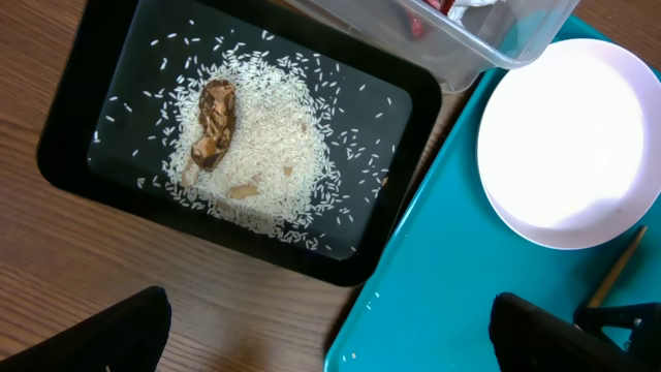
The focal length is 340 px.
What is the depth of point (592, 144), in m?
0.313
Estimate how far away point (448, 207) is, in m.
0.313
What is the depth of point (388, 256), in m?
0.312
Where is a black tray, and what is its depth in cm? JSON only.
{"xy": [62, 146], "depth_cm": 26.0}
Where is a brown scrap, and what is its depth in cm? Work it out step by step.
Position in the image: (215, 123)
Edge pixels: (208, 169), (223, 79)
Size in the image = √((223 − 208)² + (169 − 79)²) = 91 px
Actual size ≈ 7.3 cm
Distance = focal length × actual size ÷ size in the image = 340 × 7.3 ÷ 91 = 27.3 cm
